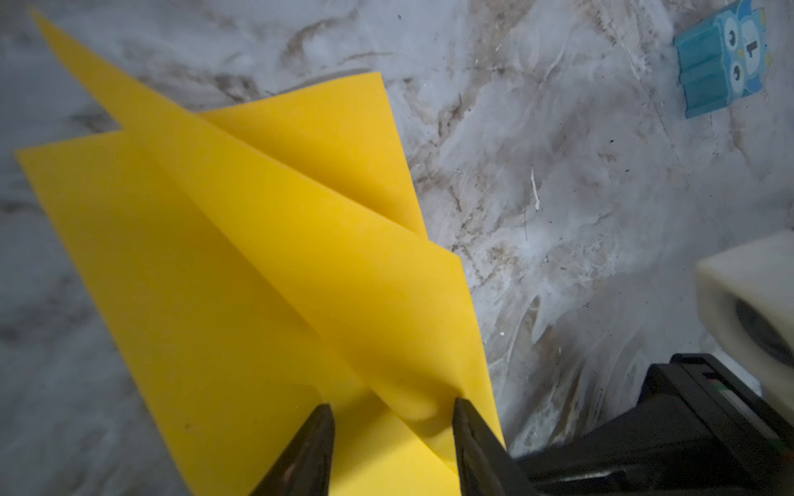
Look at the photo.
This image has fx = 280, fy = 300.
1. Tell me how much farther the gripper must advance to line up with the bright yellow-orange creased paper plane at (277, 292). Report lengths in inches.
approximately 0.6 in
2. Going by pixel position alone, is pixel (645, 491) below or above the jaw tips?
below
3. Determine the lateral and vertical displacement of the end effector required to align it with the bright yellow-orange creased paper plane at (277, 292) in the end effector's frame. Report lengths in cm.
left: 3.6 cm, up: 3.9 cm
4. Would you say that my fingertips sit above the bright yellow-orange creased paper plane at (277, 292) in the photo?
no
